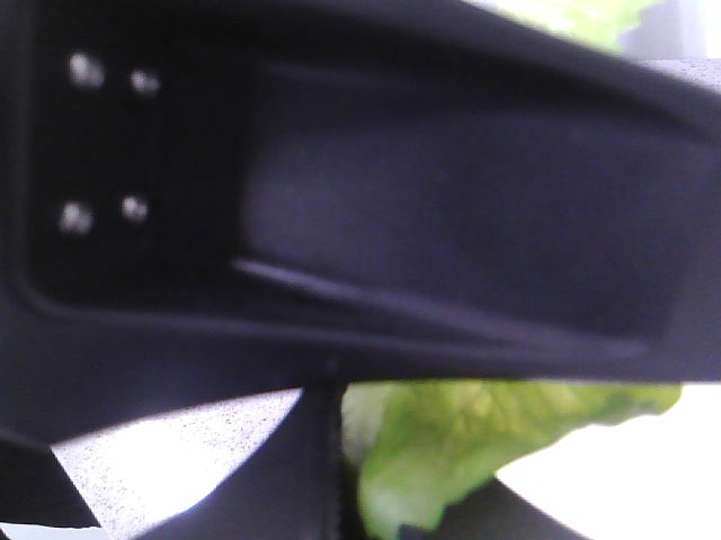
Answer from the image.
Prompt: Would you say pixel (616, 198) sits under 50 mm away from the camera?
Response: No

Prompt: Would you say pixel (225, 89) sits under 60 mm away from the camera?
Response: No

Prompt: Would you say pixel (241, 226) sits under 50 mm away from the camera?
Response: No

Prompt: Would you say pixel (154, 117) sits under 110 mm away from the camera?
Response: Yes

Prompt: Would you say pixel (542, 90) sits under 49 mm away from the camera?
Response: No

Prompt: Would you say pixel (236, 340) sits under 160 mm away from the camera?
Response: Yes

